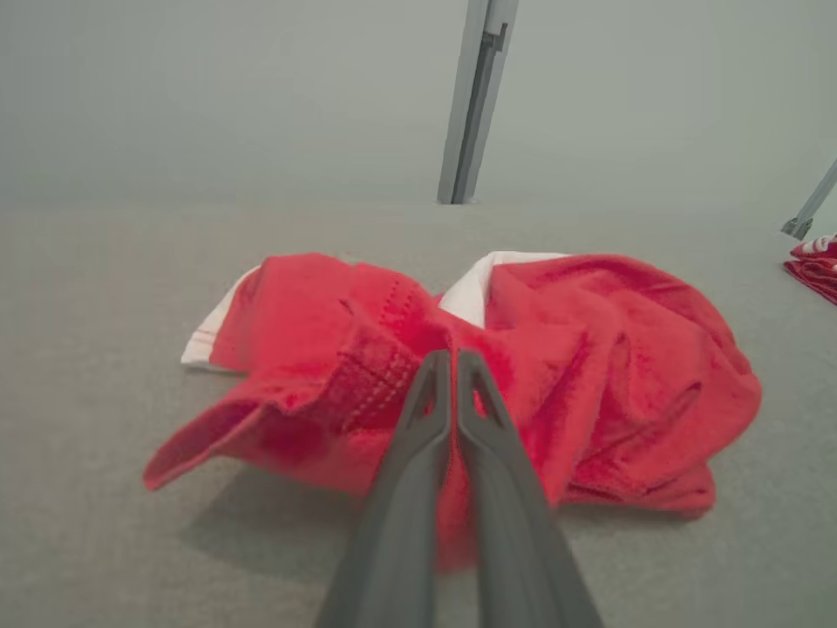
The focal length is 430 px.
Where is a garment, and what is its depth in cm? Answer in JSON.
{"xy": [605, 343], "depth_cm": 15.9}
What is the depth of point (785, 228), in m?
1.11
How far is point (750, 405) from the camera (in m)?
0.19
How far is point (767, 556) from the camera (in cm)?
18.0
